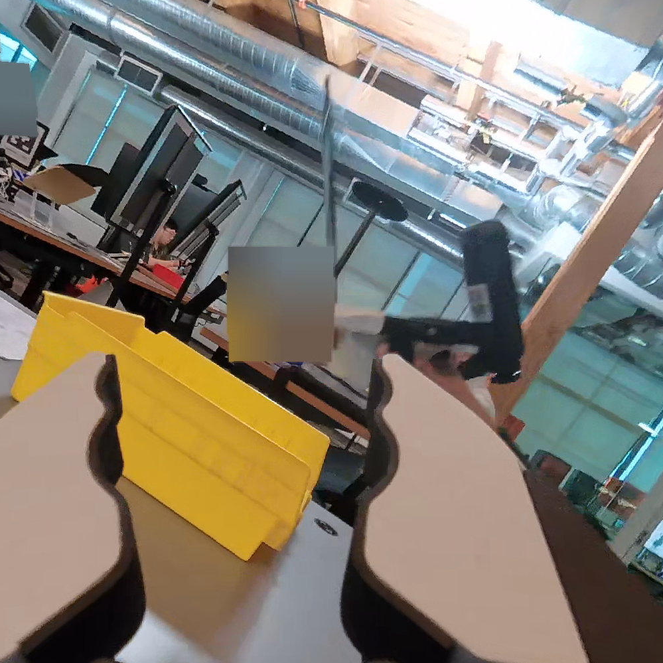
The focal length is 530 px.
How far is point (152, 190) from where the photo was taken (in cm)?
136.7

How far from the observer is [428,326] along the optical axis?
1.339 feet

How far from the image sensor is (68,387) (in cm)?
10.2

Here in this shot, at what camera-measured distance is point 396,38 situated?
4920 mm

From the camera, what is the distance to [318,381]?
1.86 m

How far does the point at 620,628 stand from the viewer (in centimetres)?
6.7

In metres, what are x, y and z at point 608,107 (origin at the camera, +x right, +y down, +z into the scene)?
(1.282, -1.036, 2.990)

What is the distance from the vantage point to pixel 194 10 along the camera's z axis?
5.12m

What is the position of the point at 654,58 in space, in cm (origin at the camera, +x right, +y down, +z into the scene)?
(130.0, -110.2, 264.7)

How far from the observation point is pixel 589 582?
73mm

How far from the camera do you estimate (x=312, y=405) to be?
186.2 centimetres
